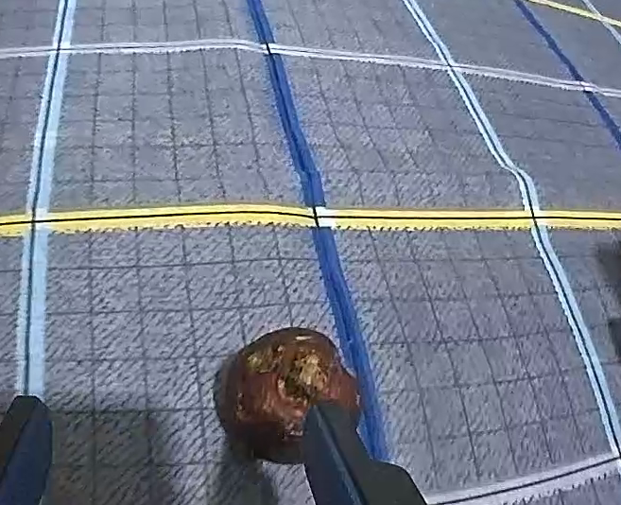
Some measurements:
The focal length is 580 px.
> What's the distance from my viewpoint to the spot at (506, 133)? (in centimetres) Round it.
28 centimetres
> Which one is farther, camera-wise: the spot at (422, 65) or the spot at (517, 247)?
the spot at (422, 65)
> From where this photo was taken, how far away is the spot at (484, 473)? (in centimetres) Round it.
18 centimetres
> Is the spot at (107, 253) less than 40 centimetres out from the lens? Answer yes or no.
yes
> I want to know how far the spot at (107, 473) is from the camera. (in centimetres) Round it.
15 centimetres
